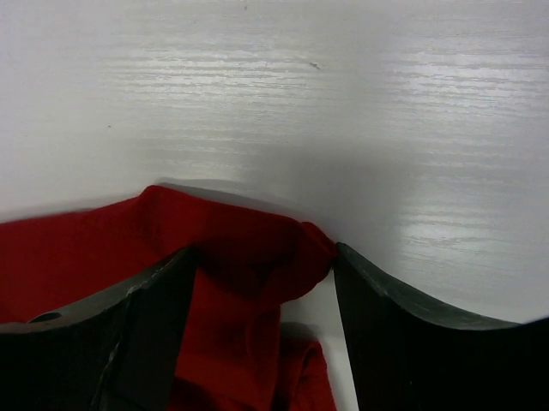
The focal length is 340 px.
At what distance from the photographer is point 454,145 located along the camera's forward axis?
125 millimetres

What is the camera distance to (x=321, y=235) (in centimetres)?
14.5

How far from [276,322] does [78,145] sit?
125 mm

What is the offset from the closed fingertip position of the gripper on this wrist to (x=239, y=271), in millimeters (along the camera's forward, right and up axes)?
(4, -11, -10)

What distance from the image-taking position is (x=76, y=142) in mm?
157

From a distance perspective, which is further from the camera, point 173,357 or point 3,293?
point 3,293

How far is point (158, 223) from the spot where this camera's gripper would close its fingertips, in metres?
0.050

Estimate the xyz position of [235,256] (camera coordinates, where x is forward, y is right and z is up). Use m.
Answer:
(0.149, -0.018, -0.021)

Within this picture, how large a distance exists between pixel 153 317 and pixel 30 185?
124 mm

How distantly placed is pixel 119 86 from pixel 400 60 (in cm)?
11.3

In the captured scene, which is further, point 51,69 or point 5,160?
point 5,160

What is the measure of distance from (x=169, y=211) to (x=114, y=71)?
0.207 ft

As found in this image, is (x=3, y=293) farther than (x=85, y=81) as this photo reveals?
Yes

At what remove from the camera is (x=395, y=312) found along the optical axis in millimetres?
76

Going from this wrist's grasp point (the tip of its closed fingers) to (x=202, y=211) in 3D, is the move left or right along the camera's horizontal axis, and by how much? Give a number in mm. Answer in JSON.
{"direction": "left", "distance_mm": 27}

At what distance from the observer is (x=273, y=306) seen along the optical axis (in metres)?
0.153

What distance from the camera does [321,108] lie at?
0.425ft

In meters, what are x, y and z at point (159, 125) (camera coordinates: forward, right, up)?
(0.146, -0.050, 0.036)

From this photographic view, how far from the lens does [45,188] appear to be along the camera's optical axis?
0.559ft

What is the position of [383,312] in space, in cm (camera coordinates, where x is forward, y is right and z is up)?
(8.1, 2.6, -2.5)

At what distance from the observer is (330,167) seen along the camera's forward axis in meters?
0.137

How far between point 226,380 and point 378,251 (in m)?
0.095

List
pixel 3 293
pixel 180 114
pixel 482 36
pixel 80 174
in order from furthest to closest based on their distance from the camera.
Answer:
pixel 3 293 > pixel 80 174 > pixel 180 114 > pixel 482 36

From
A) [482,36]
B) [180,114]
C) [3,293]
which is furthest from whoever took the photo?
[3,293]

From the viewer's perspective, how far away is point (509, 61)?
4.40 inches

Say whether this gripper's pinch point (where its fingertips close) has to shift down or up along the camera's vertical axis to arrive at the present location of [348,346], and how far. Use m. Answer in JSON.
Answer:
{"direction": "down", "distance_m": 0.031}
